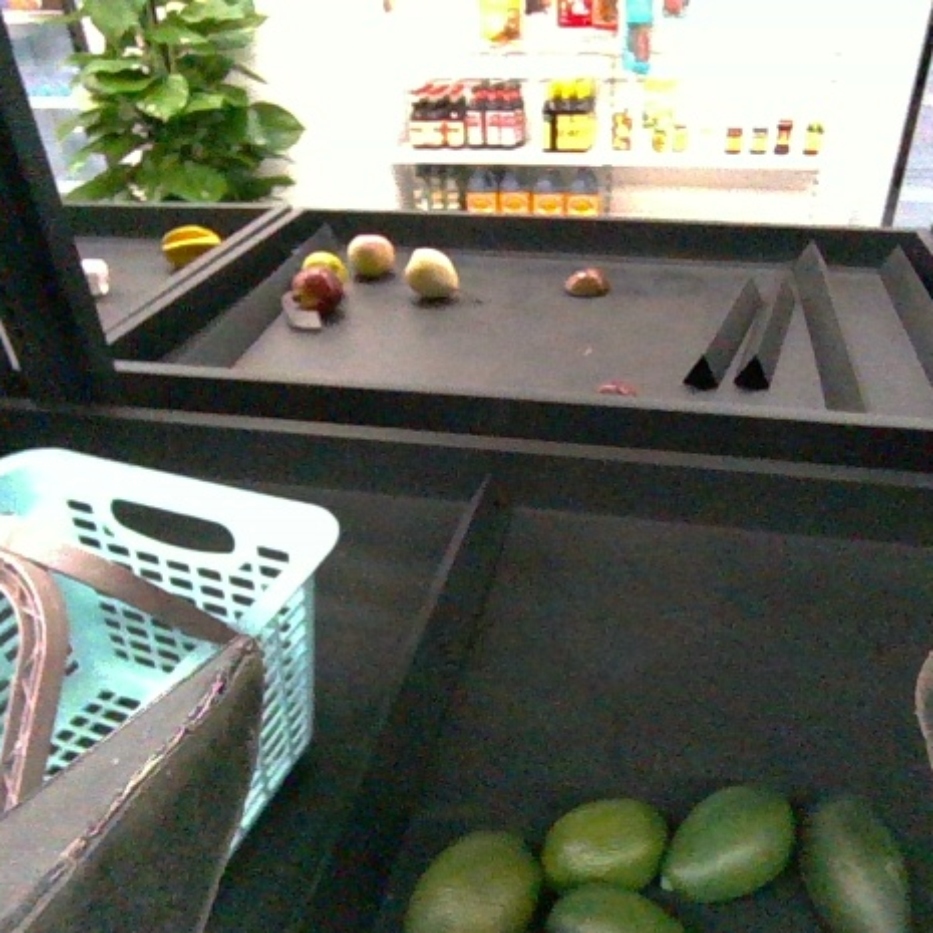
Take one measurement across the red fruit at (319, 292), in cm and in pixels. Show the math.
Actual size ≈ 7.8 cm
Opposite edges: (299, 272), (334, 307)
Size in pixels = √((334 − 299)² + (307 − 272)²) = 49 px
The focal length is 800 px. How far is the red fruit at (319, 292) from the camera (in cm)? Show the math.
Distance from the camera = focal length × actual size ÷ size in pixels = 800 × 7.8 ÷ 49 = 127.3 cm
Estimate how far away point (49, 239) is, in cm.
84.9
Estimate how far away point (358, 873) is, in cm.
46.5
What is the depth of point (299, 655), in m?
0.482
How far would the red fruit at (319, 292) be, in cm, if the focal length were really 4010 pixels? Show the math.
Distance from the camera = focal length × actual size ÷ size in pixels = 4010 × 7.8 ÷ 49 = 638.3 cm
